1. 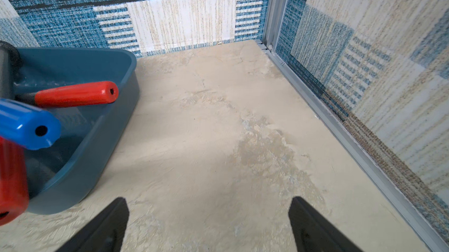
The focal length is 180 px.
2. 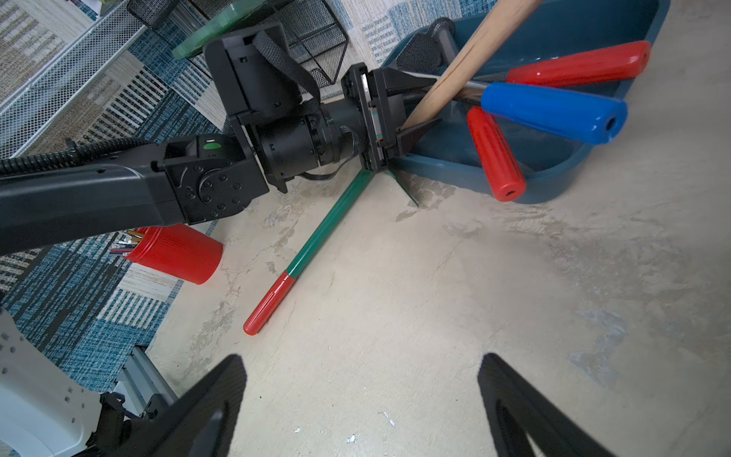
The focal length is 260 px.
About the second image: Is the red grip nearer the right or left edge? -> Right.
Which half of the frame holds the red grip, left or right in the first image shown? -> Left.
